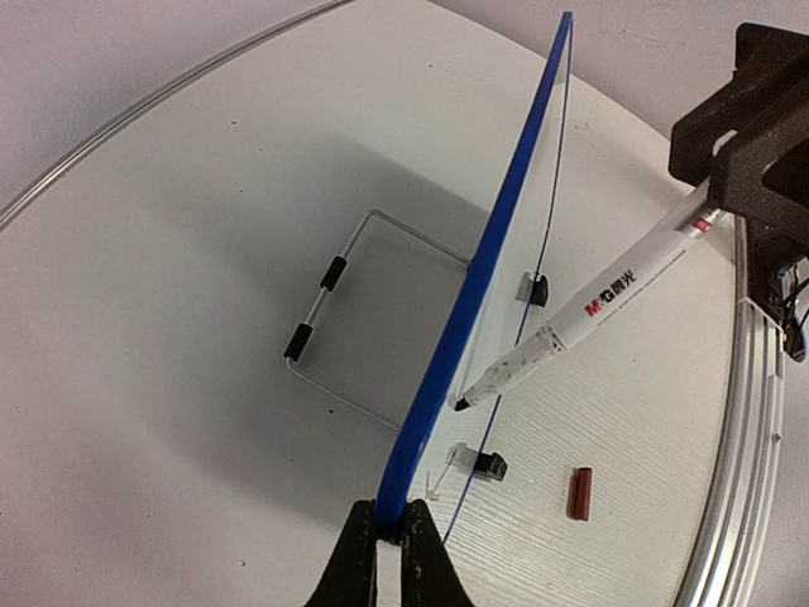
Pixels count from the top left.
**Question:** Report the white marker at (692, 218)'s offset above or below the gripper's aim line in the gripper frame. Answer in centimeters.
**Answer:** 6.7 centimeters up

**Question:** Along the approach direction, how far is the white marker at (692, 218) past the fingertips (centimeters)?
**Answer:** 2.5 centimeters

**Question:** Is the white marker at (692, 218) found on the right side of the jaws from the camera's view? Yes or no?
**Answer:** yes

